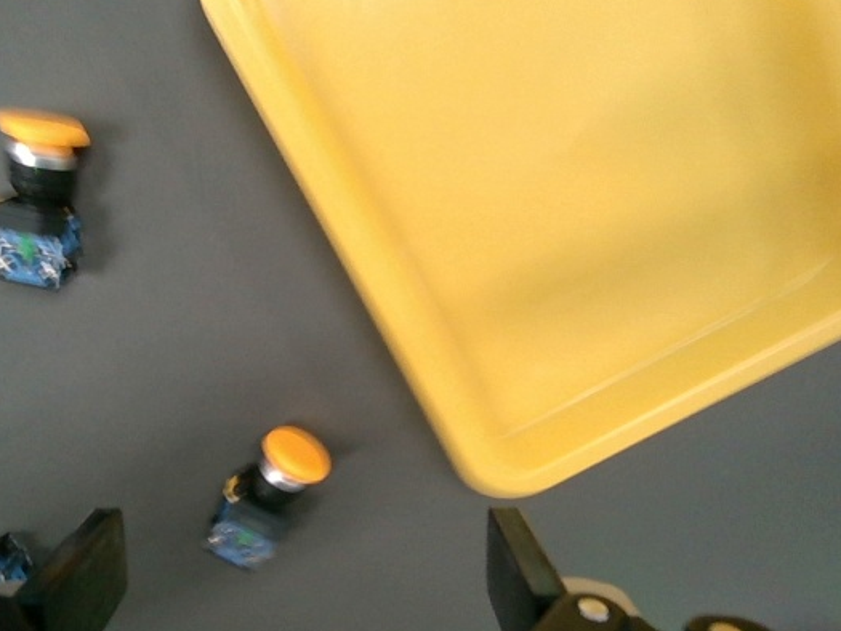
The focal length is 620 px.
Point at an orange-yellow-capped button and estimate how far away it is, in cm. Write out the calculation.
Pixel: (292, 449)
Endpoints: (270, 432), (325, 477)
Size in pixels = √((325 - 270)² + (477 - 432)²) = 71 px
True size ≈ 3.9 cm
Distance from the camera = focal length · true size / size in pixels = 620 · 3.9 / 71 = 34.1 cm
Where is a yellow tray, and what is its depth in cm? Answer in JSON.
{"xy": [559, 140], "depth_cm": 31.9}
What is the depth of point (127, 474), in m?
0.361
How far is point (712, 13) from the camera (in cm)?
30.7
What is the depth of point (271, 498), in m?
0.348
